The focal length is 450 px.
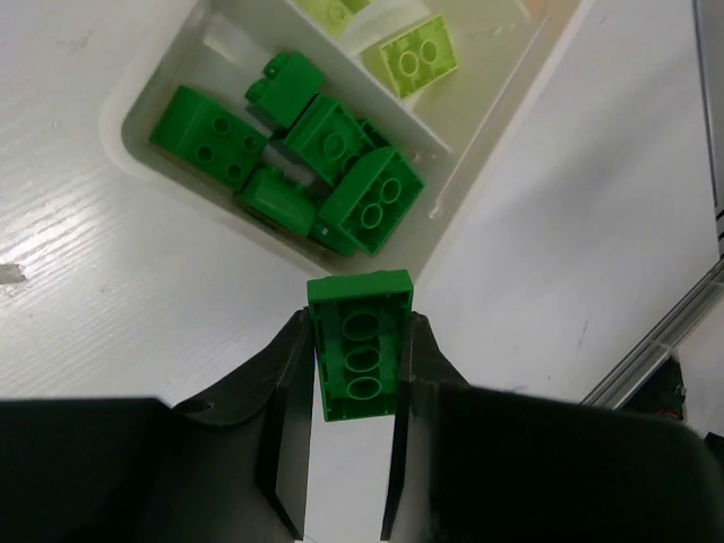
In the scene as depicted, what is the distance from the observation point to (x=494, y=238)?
0.346 metres

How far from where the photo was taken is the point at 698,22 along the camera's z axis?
406 millimetres

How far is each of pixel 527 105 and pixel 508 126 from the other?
0.015 meters

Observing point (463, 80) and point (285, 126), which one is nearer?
point (285, 126)

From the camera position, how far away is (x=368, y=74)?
200 millimetres

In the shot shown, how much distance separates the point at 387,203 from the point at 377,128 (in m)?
0.049

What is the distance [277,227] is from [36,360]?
13.9 cm

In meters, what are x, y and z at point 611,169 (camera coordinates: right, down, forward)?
(0.221, -0.095, 0.391)

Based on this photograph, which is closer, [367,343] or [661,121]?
[367,343]

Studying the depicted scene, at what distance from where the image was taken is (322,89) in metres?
0.236

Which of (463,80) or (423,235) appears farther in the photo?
(463,80)

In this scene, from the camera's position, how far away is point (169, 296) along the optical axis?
246 millimetres

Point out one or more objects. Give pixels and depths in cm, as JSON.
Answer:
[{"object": "metal rail", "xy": [668, 339], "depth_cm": 50.0}, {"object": "dark green brick", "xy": [360, 345], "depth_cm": 11.1}, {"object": "white divided tray", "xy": [125, 119], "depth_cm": 13.9}]

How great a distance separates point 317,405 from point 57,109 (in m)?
0.207

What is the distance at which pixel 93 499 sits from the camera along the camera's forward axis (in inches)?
1.20

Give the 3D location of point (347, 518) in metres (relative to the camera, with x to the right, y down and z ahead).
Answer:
(-0.011, 0.182, 0.330)

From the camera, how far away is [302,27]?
0.622 ft

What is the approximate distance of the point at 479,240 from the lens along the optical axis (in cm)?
33.9
